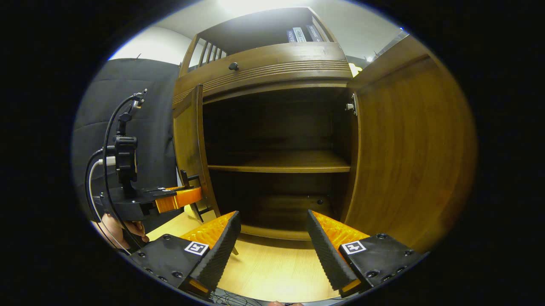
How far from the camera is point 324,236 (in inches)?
3.36

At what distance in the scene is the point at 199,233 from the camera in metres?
0.085

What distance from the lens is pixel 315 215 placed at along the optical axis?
12.5cm

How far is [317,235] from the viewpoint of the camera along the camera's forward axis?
9.7cm

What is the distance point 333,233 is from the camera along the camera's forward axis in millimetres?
88

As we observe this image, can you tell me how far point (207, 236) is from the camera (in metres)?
0.085

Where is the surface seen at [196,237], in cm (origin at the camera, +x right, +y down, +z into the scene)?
(-6.2, 7.5, 7.8)

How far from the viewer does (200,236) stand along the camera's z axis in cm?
8.1

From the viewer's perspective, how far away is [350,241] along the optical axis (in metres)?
0.071
